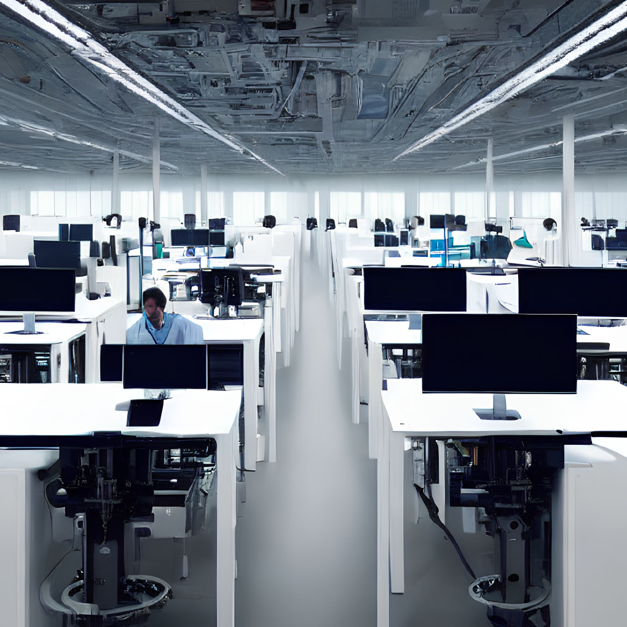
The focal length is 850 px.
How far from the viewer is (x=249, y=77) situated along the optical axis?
32.9 feet

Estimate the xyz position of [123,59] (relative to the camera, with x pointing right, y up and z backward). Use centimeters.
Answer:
(-187, 251, -841)

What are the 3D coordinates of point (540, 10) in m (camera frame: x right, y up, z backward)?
(1.80, 2.41, -6.73)

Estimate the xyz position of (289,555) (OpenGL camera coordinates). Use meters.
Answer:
(-0.12, -1.27, -4.44)

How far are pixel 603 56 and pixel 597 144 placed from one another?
1083 cm

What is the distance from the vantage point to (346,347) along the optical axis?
1173 centimetres

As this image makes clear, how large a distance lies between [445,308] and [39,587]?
350 cm

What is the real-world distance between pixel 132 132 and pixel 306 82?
658 centimetres

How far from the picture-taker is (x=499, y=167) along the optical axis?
2867cm

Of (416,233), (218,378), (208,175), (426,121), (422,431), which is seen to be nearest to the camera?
(422,431)

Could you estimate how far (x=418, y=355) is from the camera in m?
6.42

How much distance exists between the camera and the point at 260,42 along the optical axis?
7.76m

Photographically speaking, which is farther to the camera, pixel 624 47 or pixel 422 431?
pixel 624 47

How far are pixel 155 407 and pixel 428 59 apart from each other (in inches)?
261

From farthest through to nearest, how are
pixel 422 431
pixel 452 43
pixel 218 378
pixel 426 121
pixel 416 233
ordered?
1. pixel 416 233
2. pixel 426 121
3. pixel 452 43
4. pixel 218 378
5. pixel 422 431

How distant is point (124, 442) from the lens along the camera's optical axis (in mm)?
3116

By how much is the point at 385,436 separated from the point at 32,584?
145cm

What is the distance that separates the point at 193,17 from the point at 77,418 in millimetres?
4409

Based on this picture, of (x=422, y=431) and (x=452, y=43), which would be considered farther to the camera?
(x=452, y=43)

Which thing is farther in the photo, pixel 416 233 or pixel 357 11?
pixel 416 233

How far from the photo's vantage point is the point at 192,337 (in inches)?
207

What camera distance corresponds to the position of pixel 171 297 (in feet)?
30.0

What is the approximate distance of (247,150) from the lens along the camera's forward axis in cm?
2084
